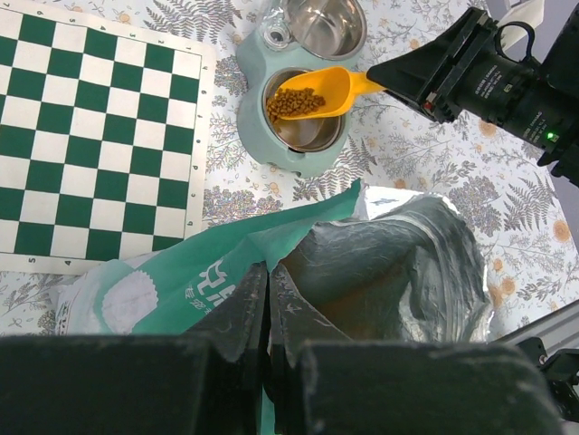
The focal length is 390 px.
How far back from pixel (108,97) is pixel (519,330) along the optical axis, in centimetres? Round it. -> 17 cm
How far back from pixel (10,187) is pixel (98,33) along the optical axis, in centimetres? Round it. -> 7 cm
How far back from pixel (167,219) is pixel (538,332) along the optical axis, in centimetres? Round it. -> 18 cm
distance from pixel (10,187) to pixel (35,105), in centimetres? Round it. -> 10 cm
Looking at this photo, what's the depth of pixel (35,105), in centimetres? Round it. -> 45 cm
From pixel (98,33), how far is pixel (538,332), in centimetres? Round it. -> 81 cm
